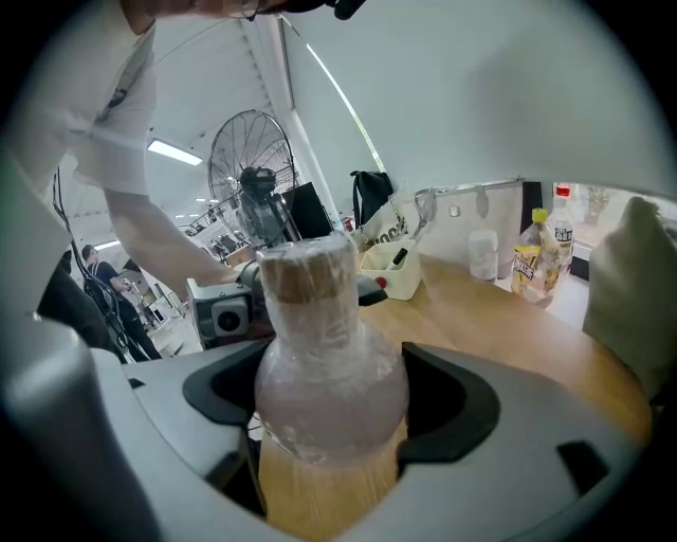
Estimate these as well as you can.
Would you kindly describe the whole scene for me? A gripper is positioned around a clear, plastic-wrapped vessel with a narrower neck, above a wooden tabletop. Drink bottles and a white container sit on the table, and a person's arm reaches in from the left. Behind them is a bright indoor space with a large fan, ceiling lights and other people.
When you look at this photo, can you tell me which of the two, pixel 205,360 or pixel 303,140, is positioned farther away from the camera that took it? Pixel 303,140.
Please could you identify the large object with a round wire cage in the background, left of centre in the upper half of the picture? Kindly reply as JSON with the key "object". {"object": "fan"}
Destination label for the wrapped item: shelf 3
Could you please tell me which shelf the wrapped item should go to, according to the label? Shelf 3
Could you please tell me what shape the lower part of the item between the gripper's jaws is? The lower part is round and bulbous, like a sphere.
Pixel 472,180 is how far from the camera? About 0.388 meters.
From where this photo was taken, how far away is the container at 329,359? About 0.073 meters.
